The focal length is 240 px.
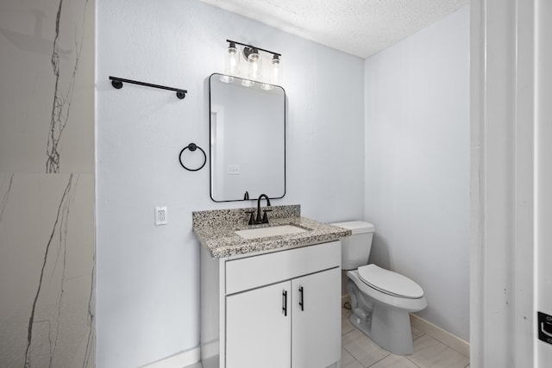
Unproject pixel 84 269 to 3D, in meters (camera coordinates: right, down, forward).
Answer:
(-1.01, 0.45, 1.29)

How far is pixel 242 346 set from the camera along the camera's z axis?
1.22 meters

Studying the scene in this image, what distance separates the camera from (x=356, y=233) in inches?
80.9

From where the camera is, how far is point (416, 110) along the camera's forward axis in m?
1.96

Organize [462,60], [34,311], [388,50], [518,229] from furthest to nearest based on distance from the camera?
[388,50] → [462,60] → [34,311] → [518,229]

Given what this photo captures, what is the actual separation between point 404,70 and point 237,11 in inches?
55.9

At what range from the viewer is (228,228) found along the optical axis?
1.59 m

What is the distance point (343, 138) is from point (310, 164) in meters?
0.46

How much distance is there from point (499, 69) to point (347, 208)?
6.36ft

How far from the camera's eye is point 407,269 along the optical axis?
2.03 meters

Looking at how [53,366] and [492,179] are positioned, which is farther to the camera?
[53,366]

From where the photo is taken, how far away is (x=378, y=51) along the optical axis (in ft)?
7.36

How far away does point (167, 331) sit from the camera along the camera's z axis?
1.53m

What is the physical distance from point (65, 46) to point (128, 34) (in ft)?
1.09

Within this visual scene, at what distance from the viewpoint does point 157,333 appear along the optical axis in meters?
1.50

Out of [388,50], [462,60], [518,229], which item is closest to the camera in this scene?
[518,229]

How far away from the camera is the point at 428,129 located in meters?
1.88

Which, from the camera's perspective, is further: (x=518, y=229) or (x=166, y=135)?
(x=166, y=135)

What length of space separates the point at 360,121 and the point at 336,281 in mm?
1568

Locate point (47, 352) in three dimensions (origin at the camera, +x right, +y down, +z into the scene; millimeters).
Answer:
(-1123, 828, 1193)

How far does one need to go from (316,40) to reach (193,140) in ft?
4.49

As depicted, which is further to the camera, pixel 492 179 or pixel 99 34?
pixel 99 34

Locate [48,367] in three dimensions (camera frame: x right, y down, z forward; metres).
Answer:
(-1.12, 0.91, 1.20)
